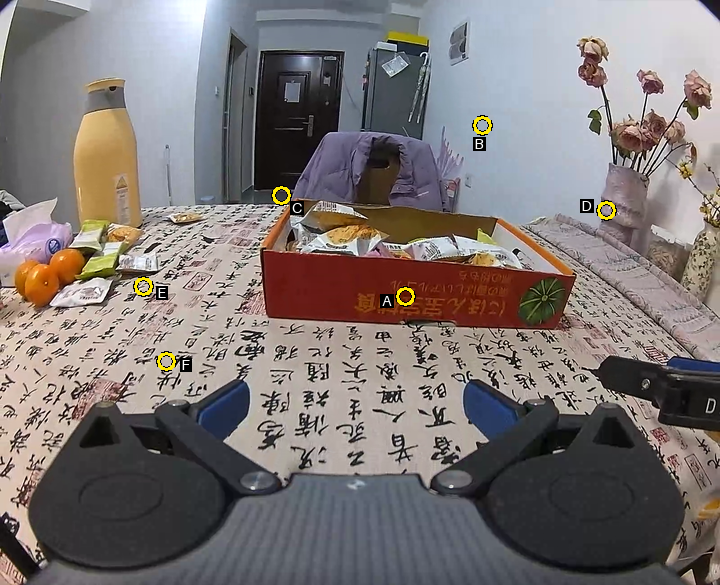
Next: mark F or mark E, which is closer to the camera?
mark F
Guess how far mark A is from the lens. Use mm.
310
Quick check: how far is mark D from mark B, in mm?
1264
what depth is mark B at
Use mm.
1661
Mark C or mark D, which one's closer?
mark D
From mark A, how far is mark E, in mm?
304
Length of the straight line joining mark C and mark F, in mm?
4223
